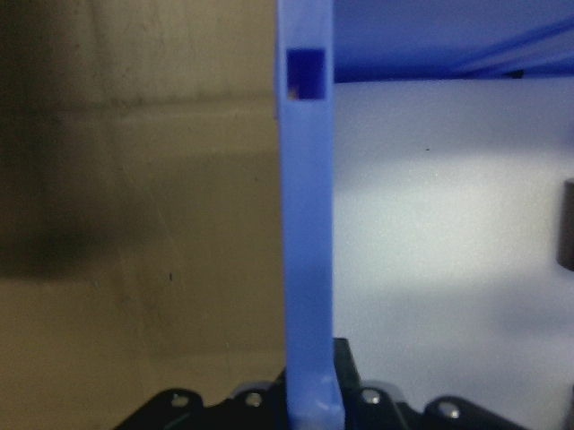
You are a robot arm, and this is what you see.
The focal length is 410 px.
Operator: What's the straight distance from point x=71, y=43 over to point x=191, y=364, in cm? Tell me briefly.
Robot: About 25.8 cm, straight-line.
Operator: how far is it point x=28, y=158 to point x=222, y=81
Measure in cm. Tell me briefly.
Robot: It comes to 15.2 cm.
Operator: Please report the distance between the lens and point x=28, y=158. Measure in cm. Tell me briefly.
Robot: Depth: 30.0 cm.
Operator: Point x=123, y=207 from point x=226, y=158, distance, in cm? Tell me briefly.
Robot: Just about 8.6 cm.
